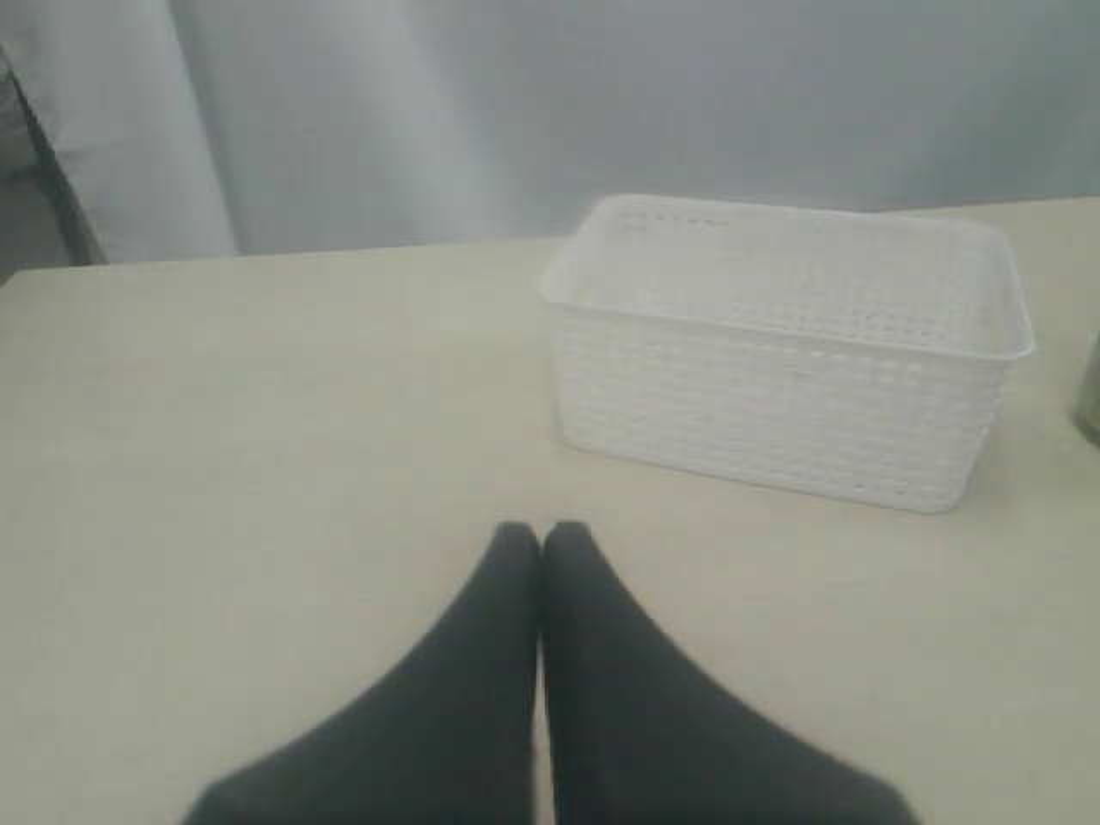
### If the white basket seen at (791, 344) were pushed directly away from the centre of the photo, which way would it move in the image, left or right?
a) right
b) left
a)

### Which side of the image centre is crowded by the white basket seen at (791, 344), left or right?
a) left
b) right
b)

